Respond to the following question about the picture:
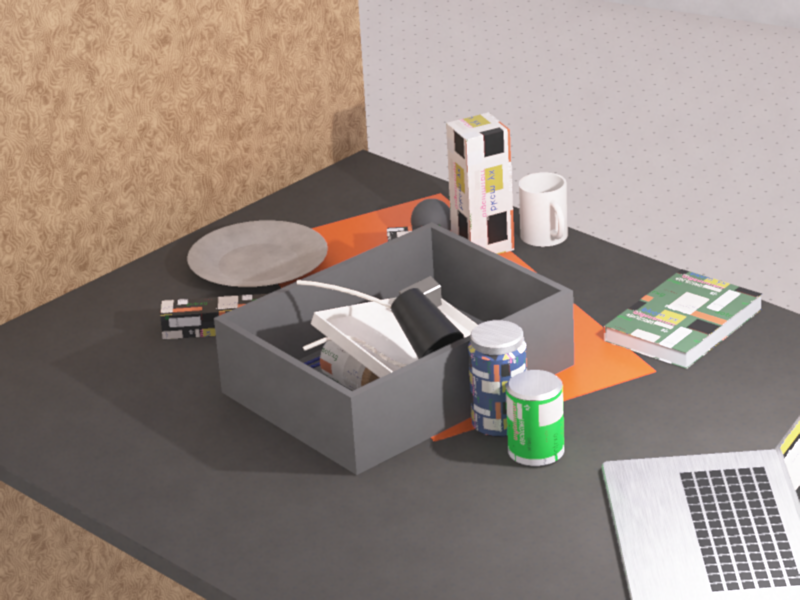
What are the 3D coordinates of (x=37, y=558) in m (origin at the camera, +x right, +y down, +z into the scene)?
(-0.573, 0.409, 3.810)

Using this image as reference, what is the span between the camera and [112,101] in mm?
3626

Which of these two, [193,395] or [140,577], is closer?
[193,395]

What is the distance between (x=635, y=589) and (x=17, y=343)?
3.603ft

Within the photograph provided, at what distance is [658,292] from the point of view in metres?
3.524

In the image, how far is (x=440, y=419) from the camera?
3260mm

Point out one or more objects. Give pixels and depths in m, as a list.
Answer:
- can (535,418): 3.143 m
- box (481,181): 3.638 m

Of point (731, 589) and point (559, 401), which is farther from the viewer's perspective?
point (559, 401)

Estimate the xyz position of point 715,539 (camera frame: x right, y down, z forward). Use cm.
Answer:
(39.2, 29.8, 299.5)

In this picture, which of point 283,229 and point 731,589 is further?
point 283,229

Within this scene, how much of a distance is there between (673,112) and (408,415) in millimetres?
2866

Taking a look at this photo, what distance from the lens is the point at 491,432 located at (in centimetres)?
324.3

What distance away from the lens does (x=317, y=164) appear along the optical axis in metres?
3.998

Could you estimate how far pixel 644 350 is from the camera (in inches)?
134.65

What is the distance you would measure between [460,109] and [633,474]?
9.750 feet

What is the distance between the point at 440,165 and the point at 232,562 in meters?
2.808

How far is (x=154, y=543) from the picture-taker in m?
3.077

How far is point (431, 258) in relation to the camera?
3.564 m
